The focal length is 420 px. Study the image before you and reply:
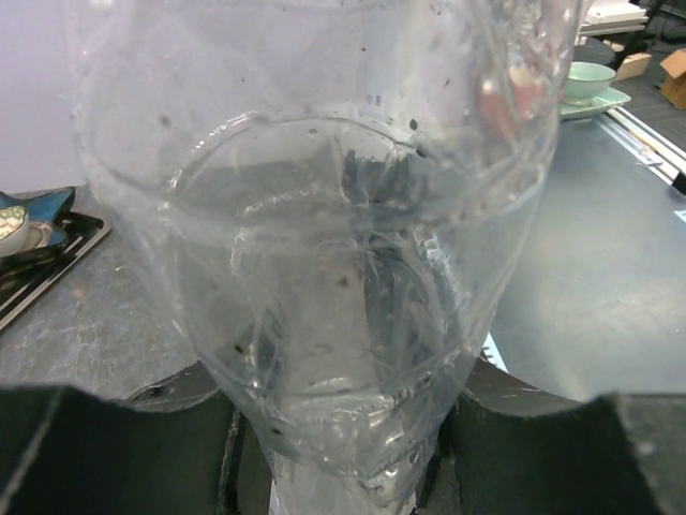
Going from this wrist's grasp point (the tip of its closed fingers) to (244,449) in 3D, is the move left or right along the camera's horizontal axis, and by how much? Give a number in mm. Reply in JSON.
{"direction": "left", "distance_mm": 20}

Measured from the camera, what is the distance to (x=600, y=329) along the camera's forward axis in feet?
1.532

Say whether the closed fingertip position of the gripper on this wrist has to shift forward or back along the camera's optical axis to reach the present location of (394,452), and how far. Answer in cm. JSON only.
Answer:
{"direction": "back", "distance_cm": 8.9}

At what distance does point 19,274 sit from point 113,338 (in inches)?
8.06

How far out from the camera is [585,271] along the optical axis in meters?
0.528

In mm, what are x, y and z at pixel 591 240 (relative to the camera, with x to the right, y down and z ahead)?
(330, -25, 568)

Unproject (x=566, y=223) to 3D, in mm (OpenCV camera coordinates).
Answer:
(310, -51, 596)

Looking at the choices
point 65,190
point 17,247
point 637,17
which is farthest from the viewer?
point 637,17

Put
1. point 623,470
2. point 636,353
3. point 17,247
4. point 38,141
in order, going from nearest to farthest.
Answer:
point 623,470, point 636,353, point 17,247, point 38,141

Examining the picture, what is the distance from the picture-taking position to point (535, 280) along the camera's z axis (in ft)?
1.713

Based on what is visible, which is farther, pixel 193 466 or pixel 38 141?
pixel 38 141

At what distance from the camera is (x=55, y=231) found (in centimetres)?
59.5

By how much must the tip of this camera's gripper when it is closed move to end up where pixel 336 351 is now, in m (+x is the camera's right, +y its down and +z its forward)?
(0.000, -0.006, -0.093)

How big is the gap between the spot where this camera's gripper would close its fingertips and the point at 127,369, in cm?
41.0

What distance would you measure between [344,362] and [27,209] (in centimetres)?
75.7

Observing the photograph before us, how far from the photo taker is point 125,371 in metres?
0.459

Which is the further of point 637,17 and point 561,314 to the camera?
point 637,17

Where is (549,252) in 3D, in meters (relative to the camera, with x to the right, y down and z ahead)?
(0.266, -0.009, 0.556)

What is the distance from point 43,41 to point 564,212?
2.654 ft

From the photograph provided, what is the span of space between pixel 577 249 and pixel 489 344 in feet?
0.685

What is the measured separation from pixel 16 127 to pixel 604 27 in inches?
53.14

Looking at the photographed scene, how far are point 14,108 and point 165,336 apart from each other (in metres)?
0.499

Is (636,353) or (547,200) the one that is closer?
(636,353)

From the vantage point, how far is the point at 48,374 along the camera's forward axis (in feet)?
1.514

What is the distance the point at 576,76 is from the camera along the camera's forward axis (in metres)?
0.788

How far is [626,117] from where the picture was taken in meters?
0.805

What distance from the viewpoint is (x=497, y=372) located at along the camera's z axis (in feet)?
0.286
